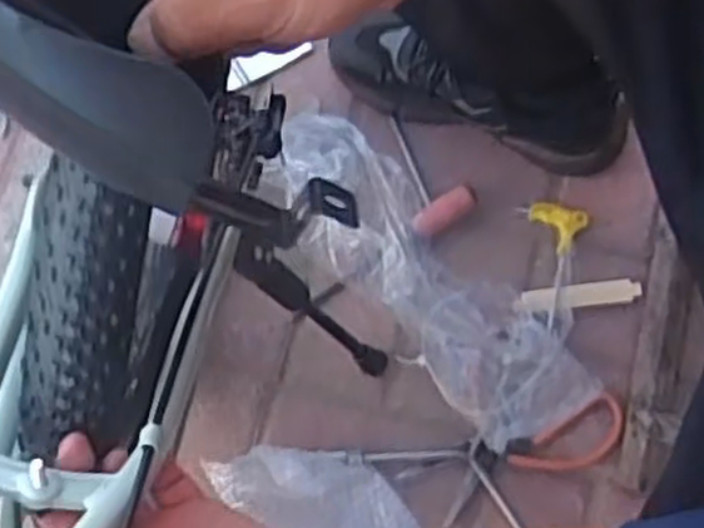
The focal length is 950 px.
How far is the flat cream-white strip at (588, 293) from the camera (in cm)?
87.3
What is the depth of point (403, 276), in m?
0.797
